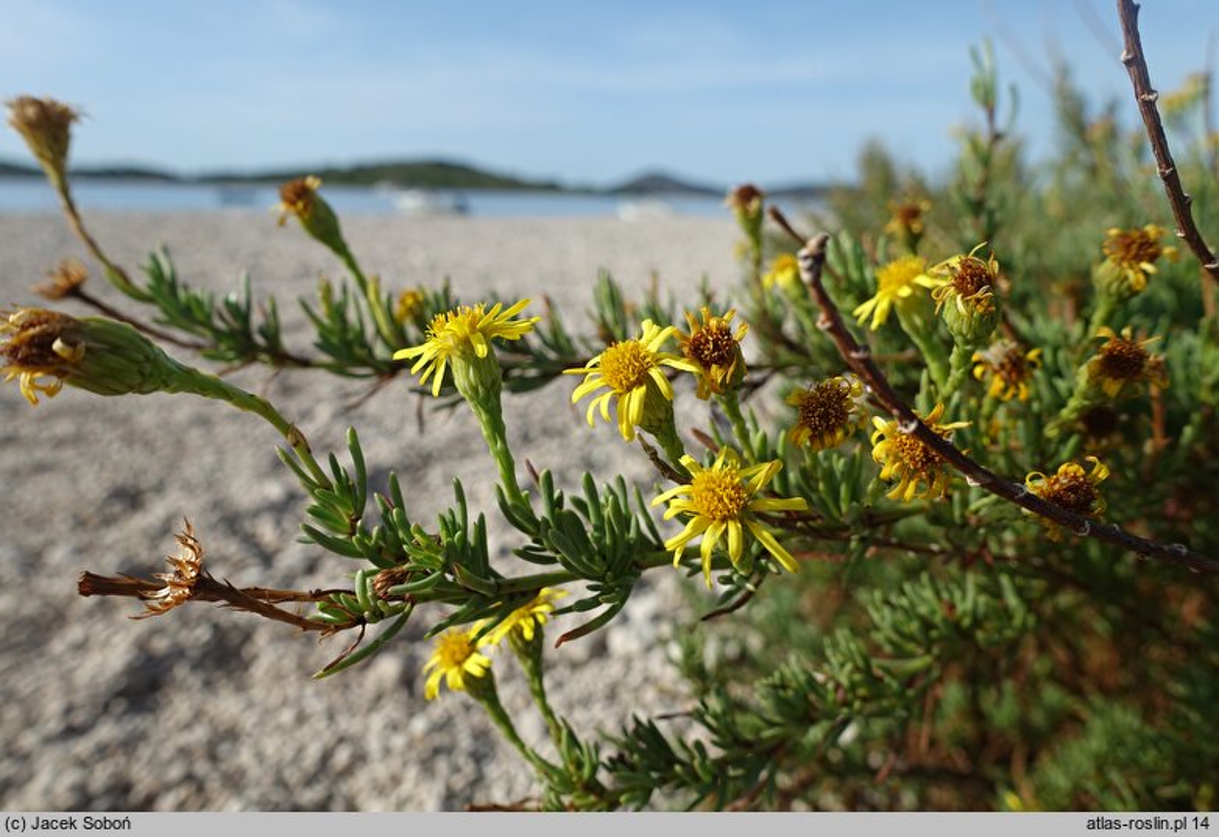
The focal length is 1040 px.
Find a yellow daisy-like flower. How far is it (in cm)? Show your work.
Pixel: (727, 508)
Opposite edges: (652, 501), (805, 510)
Span in pixels = √((805 − 652)² + (510 − 501)²) = 153 px
Real span ≈ 2.4 cm
Distance = focal length × real span / span in pixels = 1040 × 2.4 / 153 = 16.3 cm
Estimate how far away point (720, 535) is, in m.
0.163
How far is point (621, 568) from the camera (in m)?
0.170
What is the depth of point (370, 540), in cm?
16.0
